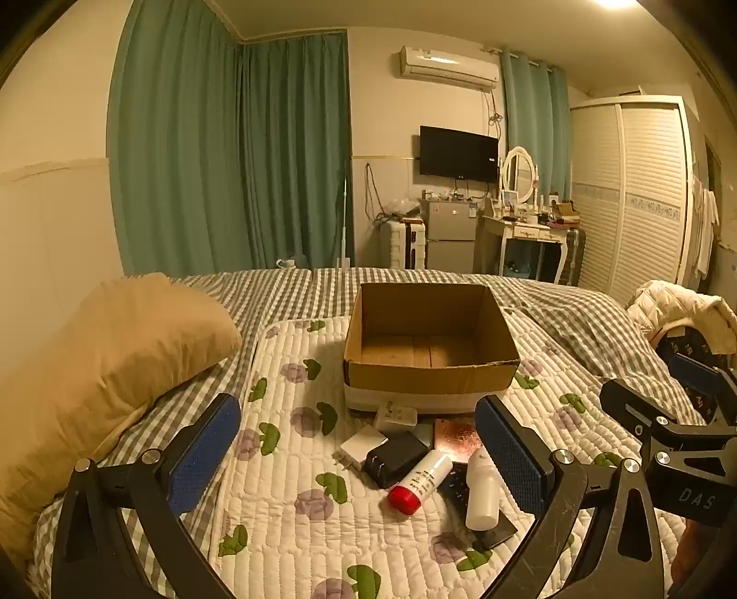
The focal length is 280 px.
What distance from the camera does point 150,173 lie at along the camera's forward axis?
909 millimetres

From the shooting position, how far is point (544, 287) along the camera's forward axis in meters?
0.657

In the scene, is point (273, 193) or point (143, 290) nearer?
point (143, 290)

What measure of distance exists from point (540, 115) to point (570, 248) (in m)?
1.354

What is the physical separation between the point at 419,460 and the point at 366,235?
2.248 meters

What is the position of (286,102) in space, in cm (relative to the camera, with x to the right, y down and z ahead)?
(-61.9, -183.3, 187.6)

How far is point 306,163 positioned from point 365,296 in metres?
2.105

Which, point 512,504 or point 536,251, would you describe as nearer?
point 512,504

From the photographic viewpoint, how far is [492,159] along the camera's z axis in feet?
6.667

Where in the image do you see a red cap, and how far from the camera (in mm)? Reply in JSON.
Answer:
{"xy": [405, 500], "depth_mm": 237}

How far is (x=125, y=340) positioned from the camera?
23.3 cm

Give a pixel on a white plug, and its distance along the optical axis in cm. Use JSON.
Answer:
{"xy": [362, 444], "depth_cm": 32.3}

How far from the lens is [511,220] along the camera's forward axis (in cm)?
192.1

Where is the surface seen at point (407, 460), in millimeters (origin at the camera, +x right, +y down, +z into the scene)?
(55, 162, 284)

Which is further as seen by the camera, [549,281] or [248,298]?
[549,281]

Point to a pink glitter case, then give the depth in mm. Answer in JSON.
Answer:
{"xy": [455, 436], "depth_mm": 327}

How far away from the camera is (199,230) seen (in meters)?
1.406

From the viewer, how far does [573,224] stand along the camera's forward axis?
75.49 inches

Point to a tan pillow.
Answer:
[110, 363]

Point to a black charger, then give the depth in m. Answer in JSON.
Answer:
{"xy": [395, 455], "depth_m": 0.288}

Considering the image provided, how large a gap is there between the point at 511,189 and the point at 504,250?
686mm

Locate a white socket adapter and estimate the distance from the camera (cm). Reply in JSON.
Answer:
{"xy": [395, 414], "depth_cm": 33.5}

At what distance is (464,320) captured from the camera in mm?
483
